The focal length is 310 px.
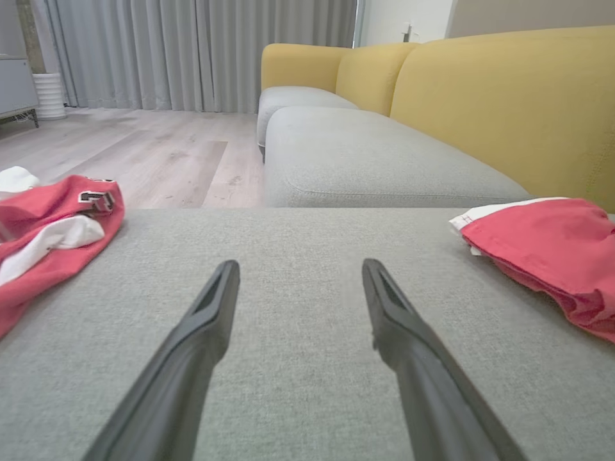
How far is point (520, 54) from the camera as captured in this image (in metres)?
0.804

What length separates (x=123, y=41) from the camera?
9.967 ft

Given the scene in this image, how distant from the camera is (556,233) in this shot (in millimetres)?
269

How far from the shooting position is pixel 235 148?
211.5cm

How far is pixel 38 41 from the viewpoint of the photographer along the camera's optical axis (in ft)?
8.086

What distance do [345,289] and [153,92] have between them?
3752 mm

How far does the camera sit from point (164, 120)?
284.1 cm

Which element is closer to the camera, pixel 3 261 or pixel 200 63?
pixel 3 261

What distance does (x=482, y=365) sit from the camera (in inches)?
7.62

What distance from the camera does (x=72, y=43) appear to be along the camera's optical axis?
297.3cm

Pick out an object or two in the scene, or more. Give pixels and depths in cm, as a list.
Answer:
- wooden floor (145, 147): 199.0 cm

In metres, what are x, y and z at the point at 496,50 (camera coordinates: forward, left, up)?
(0.899, -0.536, 0.512)

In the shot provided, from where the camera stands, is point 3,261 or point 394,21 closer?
point 3,261

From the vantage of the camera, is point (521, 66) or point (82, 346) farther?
point (521, 66)

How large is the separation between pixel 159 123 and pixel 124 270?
282.1 centimetres

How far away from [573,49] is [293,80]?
7.482ft

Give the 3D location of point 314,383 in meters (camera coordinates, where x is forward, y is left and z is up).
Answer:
(0.176, -0.004, -0.088)

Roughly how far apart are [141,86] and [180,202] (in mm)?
2667
